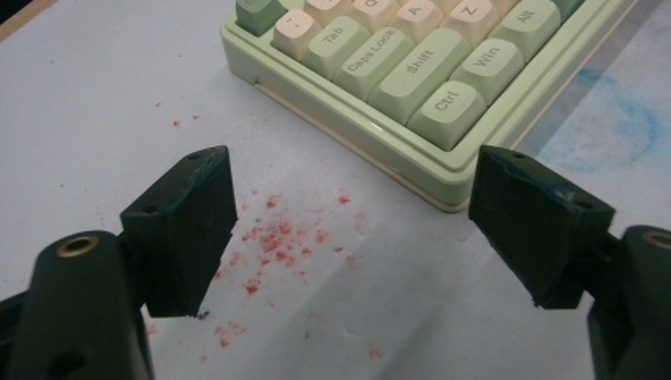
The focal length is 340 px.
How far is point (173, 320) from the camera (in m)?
0.135
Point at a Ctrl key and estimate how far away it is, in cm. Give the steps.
Location: (448, 108)
Edges: (426, 139), (471, 87)
Span in pixels = √((471 - 426)² + (139 - 87)²) = 69 px
Physical span ≈ 2.3 cm
Depth = focal length × physical span / span in pixels = 340 × 2.3 / 69 = 11.3 cm
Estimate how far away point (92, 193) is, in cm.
17.9
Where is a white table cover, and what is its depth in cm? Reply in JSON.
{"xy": [102, 102], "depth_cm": 21.5}
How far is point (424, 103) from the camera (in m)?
0.118
